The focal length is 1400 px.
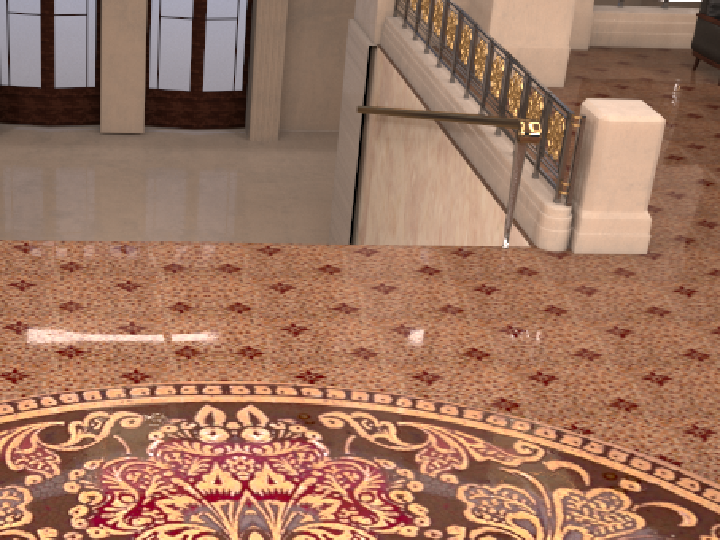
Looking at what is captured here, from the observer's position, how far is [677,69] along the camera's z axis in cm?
1297

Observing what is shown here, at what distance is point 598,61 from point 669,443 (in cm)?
718

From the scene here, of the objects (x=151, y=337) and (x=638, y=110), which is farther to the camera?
(x=638, y=110)

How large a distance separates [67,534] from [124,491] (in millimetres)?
390

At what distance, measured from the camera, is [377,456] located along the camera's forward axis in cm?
602

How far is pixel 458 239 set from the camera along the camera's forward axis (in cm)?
1011

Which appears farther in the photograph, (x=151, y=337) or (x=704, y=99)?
(x=704, y=99)

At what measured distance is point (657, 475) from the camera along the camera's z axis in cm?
611

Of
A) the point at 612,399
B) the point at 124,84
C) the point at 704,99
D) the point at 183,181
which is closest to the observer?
the point at 612,399

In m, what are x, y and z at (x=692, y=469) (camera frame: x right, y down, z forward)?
(1.43, 0.87, 6.17)

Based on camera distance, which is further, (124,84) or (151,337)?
(124,84)

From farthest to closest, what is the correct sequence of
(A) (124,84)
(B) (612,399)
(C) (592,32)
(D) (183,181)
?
(A) (124,84), (D) (183,181), (C) (592,32), (B) (612,399)

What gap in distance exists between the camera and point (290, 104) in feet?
67.9

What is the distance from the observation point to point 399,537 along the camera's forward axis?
5.44m

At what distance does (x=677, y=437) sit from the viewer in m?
6.44

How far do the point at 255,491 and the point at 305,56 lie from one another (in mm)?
15328

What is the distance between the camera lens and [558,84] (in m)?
12.1

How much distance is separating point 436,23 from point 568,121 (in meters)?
3.34

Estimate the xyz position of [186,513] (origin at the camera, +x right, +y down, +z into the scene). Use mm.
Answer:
(-680, 960, 5440)

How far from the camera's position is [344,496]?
569 cm

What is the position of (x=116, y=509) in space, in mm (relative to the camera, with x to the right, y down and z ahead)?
(-958, 941, 5422)

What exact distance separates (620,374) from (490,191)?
2.67m

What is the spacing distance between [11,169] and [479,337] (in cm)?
1226
